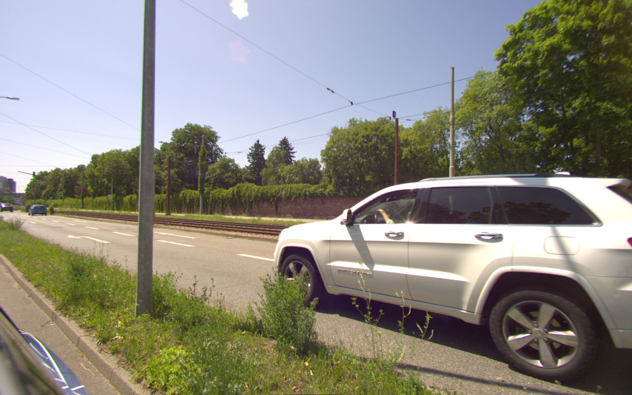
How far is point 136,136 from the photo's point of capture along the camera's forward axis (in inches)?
152

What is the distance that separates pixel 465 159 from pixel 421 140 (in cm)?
320

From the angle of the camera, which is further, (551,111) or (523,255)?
(551,111)

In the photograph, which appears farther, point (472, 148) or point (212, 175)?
point (212, 175)

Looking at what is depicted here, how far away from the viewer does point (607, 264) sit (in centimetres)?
248

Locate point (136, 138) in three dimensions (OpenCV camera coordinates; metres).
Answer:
(-2.05, -0.66, 3.86)

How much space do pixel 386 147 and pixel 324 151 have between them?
7.16 m

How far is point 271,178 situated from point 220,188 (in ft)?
85.9

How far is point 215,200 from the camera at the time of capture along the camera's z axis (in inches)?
1635

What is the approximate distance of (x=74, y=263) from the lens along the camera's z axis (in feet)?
24.5

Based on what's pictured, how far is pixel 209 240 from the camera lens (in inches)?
629

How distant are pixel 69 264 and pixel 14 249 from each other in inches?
185

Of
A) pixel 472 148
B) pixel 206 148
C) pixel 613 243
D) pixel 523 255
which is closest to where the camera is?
pixel 613 243

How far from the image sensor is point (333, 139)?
95.5 ft

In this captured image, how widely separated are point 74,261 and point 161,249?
405cm

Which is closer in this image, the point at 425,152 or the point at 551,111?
the point at 551,111

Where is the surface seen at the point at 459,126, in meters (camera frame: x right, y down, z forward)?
(10.24, -4.70, 22.76)

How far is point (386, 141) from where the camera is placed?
23.8 m

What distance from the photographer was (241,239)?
1555 cm

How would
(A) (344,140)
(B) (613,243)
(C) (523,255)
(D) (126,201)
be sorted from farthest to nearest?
1. (D) (126,201)
2. (A) (344,140)
3. (C) (523,255)
4. (B) (613,243)

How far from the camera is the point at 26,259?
8009 mm

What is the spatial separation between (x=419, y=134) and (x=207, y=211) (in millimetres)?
29835

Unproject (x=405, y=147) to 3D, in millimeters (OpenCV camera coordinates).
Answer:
(7006, -3527, 24506)
